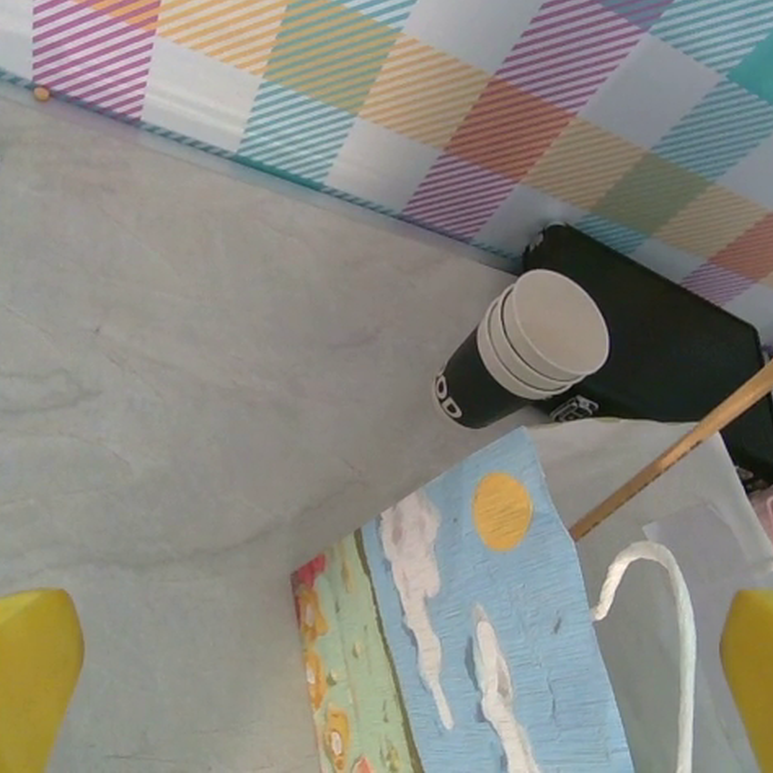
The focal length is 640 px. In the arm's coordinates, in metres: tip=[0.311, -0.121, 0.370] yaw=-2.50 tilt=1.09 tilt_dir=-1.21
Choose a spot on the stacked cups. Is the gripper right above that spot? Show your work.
Stacked cups: at (512, 357)
Going straight down, the gripper lands at: (110, 743)
Error right in the picture ≈ 0.204 m
Error up in the picture ≈ 0.242 m
Picture right, in the arm's axes = (cos(yaw), sin(yaw)) = (cos(-2.50), sin(-2.50)) = (-0.801, -0.598)
Picture up, in the arm's axes = (-sin(yaw), cos(yaw)) = (0.598, -0.801)
Move = error right * picture right + error up * picture up = 0.204 * (-0.801, -0.598) + 0.242 * (0.598, -0.801) = (-0.019, -0.316) m
Goal = tip + move = (0.311, -0.121) + (-0.019, -0.316) = (0.292, -0.437) m
Length of the move = sqrt((-0.019)^2 + (-0.316)^2) = 0.317 m
Lined up (within 0.02 m)? 0.317 >= 0.02, so no
